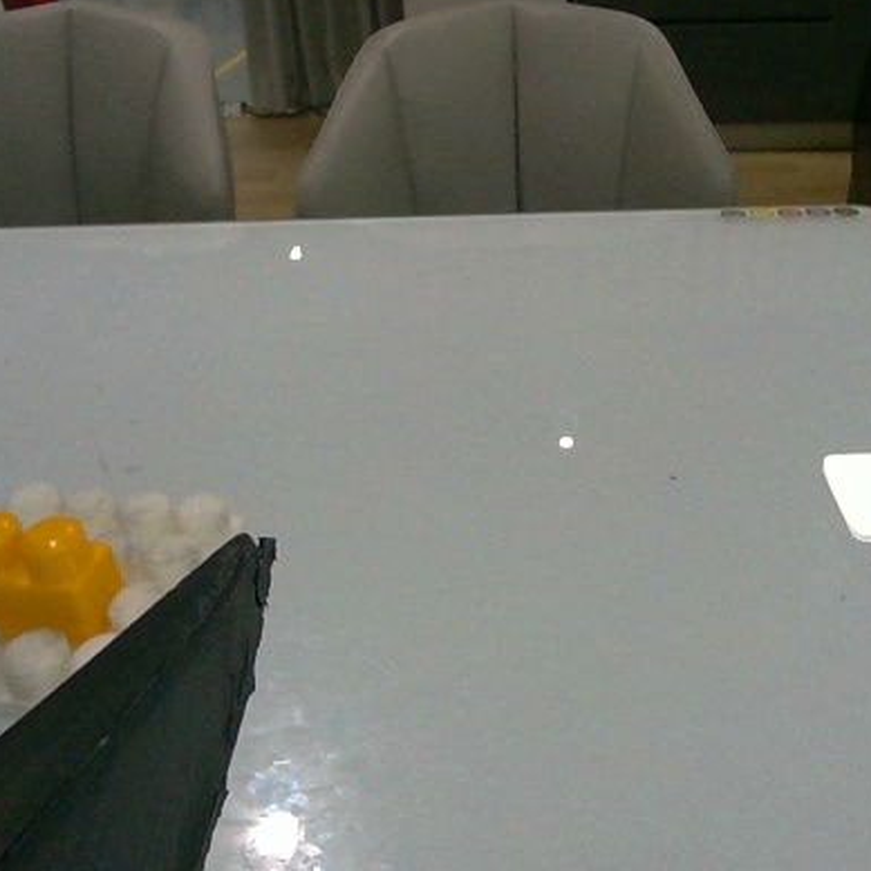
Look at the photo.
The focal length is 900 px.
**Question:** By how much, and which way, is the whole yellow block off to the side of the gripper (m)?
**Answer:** left by 0.22 m

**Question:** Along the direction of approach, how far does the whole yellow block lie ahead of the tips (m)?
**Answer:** ~0.21 m

